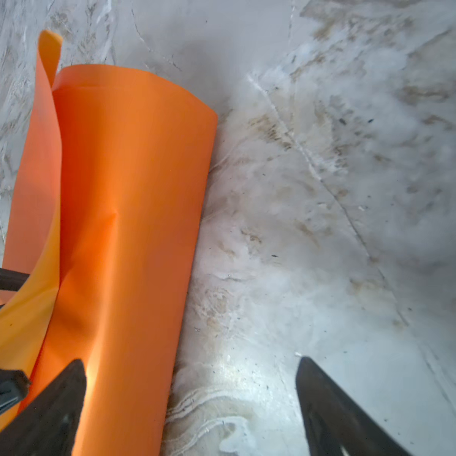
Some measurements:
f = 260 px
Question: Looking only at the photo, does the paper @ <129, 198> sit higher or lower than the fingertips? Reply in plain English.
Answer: The paper @ <129, 198> is higher in the photo.

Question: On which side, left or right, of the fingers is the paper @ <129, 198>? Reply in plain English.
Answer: From what I can see, left.

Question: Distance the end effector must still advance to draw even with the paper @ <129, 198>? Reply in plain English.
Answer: About 6.5cm along the axis.

